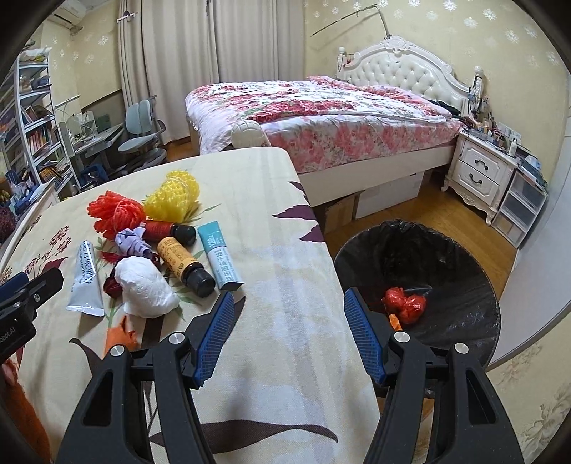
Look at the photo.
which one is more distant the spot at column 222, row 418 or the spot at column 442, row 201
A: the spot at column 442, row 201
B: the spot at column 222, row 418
A
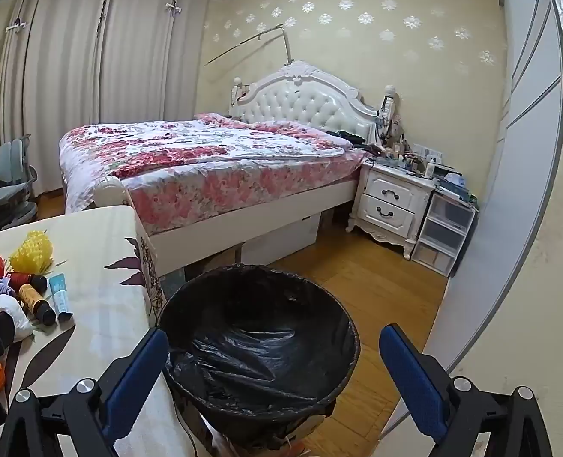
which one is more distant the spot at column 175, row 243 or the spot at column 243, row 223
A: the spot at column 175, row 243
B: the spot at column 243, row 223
B
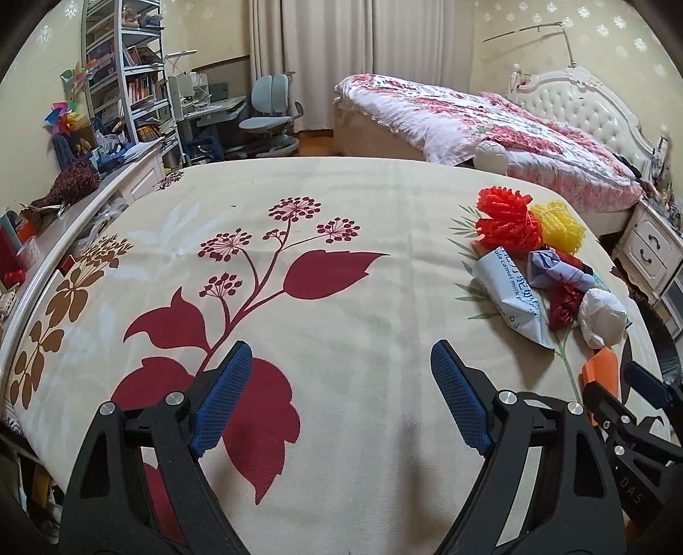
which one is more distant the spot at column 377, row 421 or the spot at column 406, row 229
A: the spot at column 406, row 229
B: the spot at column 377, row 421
A
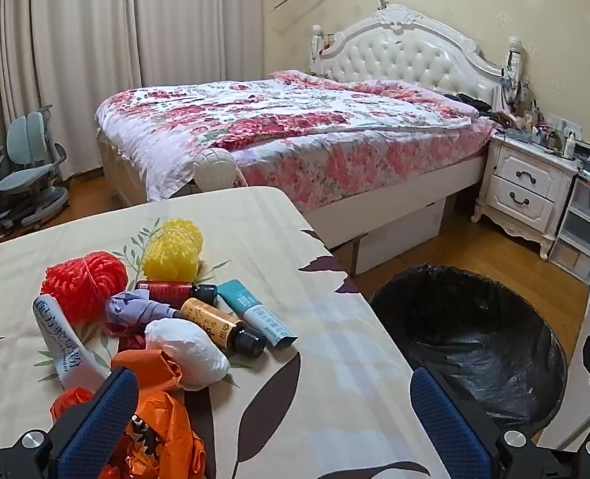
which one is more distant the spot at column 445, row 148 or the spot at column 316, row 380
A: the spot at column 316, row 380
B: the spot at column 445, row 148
B
